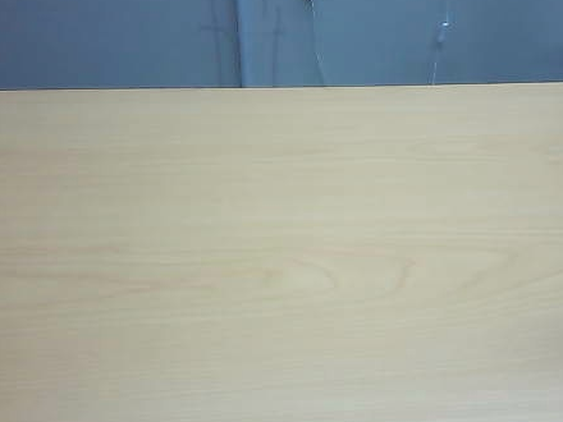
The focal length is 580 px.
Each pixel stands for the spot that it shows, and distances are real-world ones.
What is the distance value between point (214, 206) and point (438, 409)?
0.817 feet

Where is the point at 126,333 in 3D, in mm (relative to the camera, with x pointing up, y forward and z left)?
(-69, 335, 88)

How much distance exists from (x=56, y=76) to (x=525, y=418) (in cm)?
188.8

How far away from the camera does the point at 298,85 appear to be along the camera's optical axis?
77.33 inches

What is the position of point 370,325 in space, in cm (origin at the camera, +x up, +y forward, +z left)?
(-6.7, 33.1, -5.1)

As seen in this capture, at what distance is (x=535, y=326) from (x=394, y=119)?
338 millimetres

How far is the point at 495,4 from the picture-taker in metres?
1.847

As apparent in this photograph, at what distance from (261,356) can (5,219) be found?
248 millimetres

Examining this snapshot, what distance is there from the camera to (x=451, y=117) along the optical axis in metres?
0.618

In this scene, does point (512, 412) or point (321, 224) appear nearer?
point (512, 412)

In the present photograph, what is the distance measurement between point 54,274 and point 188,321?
10.6cm

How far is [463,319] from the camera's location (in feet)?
1.087

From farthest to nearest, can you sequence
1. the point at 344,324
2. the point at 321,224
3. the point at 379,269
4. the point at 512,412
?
the point at 321,224, the point at 379,269, the point at 344,324, the point at 512,412

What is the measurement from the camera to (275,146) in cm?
56.0

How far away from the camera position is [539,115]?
0.617m

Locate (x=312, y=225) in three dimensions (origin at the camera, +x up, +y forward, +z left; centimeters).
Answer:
(-1.1, 43.1, -2.3)

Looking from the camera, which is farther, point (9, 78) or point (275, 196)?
point (9, 78)

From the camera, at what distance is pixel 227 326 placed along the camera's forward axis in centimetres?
33.6

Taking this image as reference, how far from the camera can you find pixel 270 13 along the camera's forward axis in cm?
185.2

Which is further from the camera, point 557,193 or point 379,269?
point 557,193

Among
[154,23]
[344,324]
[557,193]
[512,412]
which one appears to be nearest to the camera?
[512,412]

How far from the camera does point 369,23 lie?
1873 mm

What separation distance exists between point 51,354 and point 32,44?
1.730 meters
